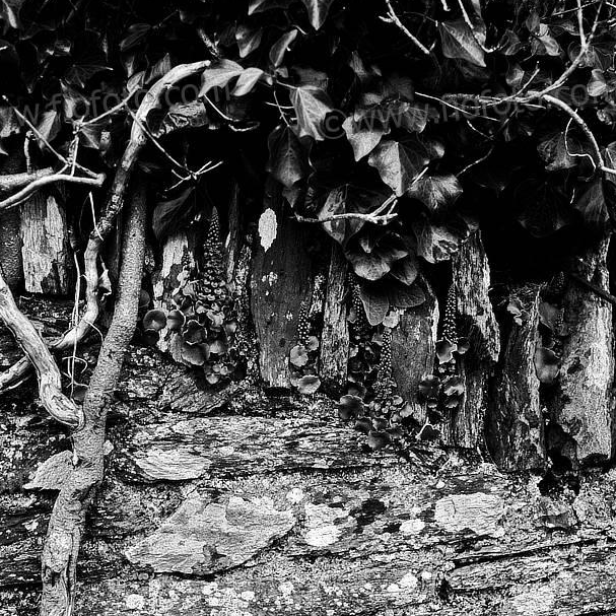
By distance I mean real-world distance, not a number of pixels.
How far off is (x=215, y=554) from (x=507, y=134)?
1900 mm

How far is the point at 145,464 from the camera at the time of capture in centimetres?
244

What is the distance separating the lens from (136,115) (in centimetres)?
224

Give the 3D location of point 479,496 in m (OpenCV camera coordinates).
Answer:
(0.68, 0.75, 2.50)

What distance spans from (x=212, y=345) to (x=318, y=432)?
53 cm

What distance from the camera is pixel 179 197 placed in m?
2.40

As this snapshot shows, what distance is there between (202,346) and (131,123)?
850 millimetres

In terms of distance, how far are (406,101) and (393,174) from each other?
0.27 metres

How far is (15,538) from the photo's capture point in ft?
7.92

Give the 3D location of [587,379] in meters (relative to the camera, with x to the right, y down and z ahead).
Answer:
(1.12, 0.29, 2.55)

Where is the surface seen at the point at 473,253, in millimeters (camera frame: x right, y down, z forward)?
(643, -212, 2473)

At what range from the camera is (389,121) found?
2.18 meters

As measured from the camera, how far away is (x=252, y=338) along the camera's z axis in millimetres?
2461

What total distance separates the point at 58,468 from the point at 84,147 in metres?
1.21

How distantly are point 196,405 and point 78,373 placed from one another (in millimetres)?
469

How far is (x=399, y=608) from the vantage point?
2458 millimetres

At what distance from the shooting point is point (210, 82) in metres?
2.09

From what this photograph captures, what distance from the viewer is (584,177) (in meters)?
2.37
